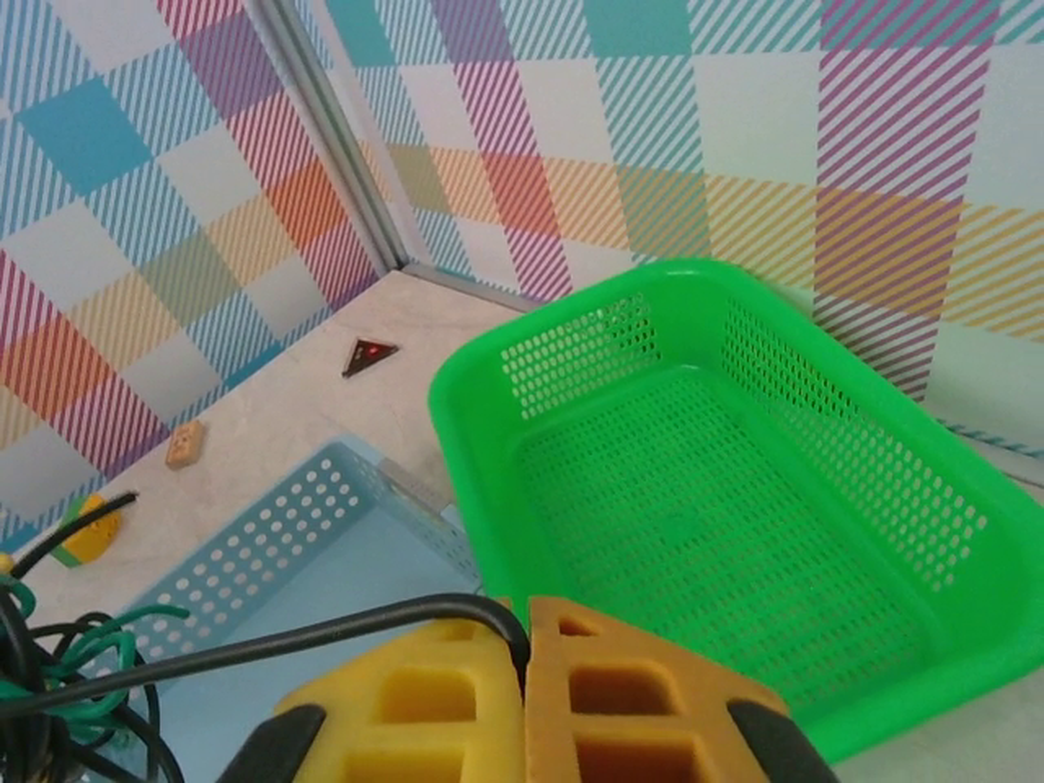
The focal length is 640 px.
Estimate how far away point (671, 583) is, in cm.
43.1
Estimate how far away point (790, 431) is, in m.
0.48
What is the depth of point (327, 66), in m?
0.75
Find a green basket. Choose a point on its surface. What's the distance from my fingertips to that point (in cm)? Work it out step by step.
Where the fingertips would meet: pixel (524, 635), depth: about 9.3 cm
Green basket: pixel (676, 460), depth: about 50.2 cm
Ahead = object depth - fingertip depth = 50.2 - 9.3 = 40.9 cm
Right of the fingertips: about 12.5 cm
Down from the fingertips: about 1.7 cm
Total distance = sqrt(ahead^2 + right^2 + down^2) = sqrt(40.9^2 + 12.5^2 + 1.7^2) = 42.8 cm
